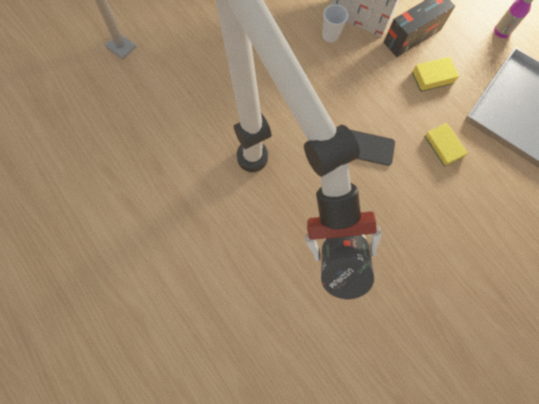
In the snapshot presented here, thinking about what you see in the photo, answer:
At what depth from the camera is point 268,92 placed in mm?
1222

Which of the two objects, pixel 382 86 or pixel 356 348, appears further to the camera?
pixel 382 86

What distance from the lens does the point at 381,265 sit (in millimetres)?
1088

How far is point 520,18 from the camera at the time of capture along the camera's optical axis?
122.5 centimetres

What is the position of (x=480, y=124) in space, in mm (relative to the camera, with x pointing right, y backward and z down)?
(556, -1191, -205)

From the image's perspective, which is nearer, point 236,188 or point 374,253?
point 374,253

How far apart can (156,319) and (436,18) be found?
1049 millimetres

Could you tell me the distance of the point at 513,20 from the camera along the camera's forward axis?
4.062 feet

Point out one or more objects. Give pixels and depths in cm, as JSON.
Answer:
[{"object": "box", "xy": [417, 24], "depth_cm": 118.7}, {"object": "jar", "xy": [347, 267], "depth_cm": 74.7}]

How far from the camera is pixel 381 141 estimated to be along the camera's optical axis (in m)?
1.180

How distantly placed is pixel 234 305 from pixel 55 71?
2.596ft

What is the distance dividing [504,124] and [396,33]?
1.250 feet

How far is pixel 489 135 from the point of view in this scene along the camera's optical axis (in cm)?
120.1

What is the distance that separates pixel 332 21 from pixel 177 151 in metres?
0.567

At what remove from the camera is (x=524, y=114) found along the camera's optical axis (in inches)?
48.33

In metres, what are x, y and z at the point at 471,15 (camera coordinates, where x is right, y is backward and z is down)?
(0.592, -1.326, -0.548)

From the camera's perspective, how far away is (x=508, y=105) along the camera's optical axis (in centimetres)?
123.4

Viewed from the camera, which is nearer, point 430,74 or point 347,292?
point 347,292
